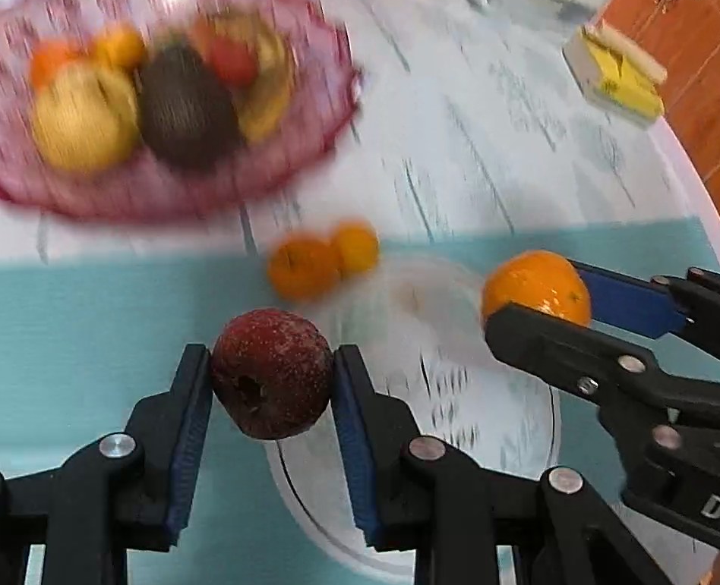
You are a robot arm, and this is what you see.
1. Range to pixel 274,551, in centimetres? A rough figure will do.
21 centimetres.
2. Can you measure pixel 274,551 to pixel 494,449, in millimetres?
145 millimetres.
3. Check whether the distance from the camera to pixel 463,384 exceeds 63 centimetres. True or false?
False.
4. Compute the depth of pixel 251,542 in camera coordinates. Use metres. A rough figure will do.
0.21 metres.
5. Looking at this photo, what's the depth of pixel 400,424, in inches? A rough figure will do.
4 inches.
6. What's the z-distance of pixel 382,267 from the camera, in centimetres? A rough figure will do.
30 centimetres.
